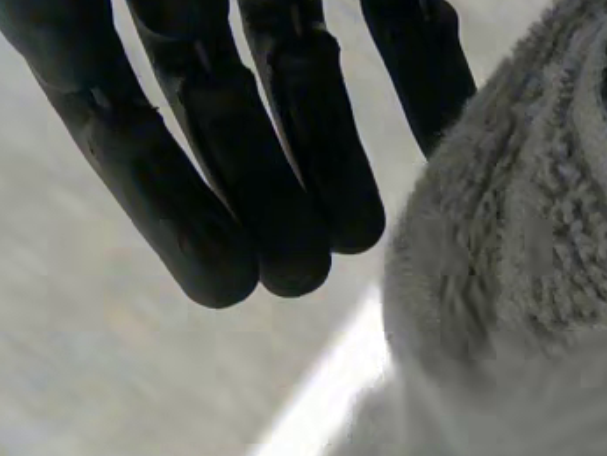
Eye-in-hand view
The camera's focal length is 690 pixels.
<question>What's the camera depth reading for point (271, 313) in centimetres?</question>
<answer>~55.1 cm</answer>
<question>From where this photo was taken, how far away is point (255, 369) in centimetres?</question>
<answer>~55.3 cm</answer>
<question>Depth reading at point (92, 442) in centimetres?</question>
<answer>~52.4 cm</answer>
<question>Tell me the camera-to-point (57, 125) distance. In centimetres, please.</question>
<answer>~50.1 cm</answer>
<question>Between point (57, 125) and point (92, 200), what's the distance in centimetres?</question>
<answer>~5.5 cm</answer>
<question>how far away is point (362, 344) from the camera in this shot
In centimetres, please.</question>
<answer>~52.1 cm</answer>
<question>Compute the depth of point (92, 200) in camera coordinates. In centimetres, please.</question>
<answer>~51.1 cm</answer>
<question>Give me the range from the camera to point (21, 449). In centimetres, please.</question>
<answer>~51.0 cm</answer>
